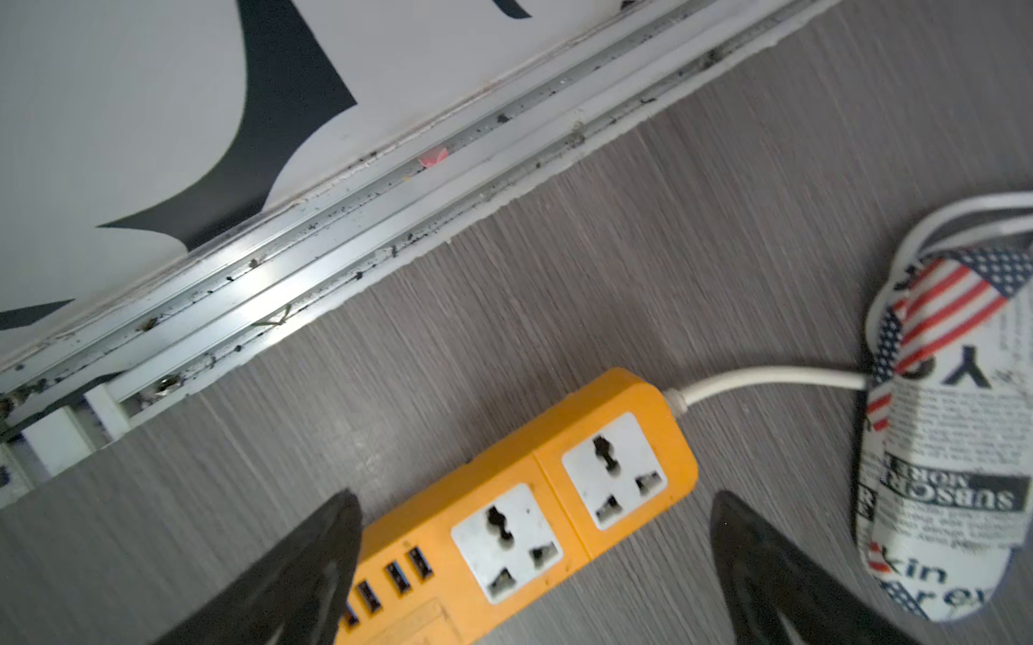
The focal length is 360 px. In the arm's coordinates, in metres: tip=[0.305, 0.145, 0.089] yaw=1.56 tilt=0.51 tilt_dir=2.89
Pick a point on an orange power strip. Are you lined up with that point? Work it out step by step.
Orange power strip: at (504, 463)
Spot straight below the gripper: (512, 461)
Error right in the image: about -0.003 m
Error up in the image: about -0.002 m
Image right, in the arm's axes = (cos(yaw), sin(yaw)) = (cos(1.56), sin(1.56)) = (0.011, 1.000)
Image up, in the arm's axes = (-sin(yaw), cos(yaw)) = (-1.000, 0.011)
Move = error right * image right + error up * image up = -0.003 * (0.011, 1.000) + (-0.002) * (-1.000, 0.011) = (0.002, -0.003) m
Goal = tip + move = (0.305, 0.145) + (0.002, -0.003) = (0.307, 0.142) m
Length of the move = sqrt(0.002^2 + (-0.003)^2) = 0.004 m
Lined up (within 0.02 m)? 0.004 < 0.02, so yes
